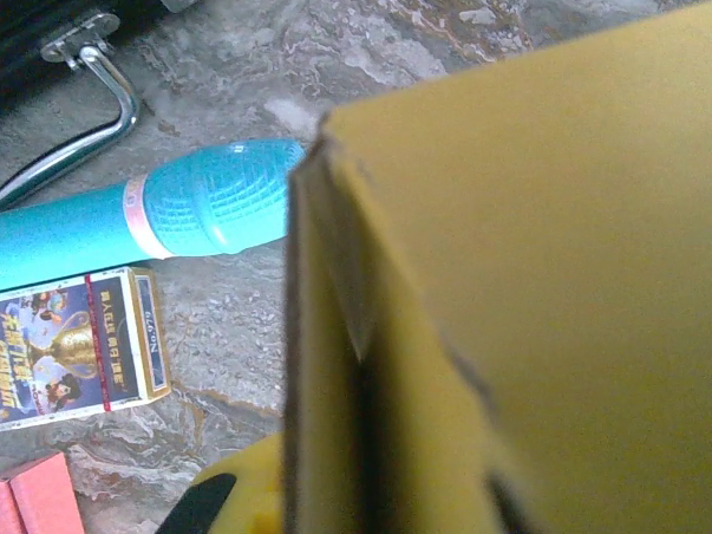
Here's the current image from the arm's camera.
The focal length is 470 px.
- Fingertip proximity: the card pack located at column 79, row 346 or the teal microphone located at column 208, row 203?
- the teal microphone
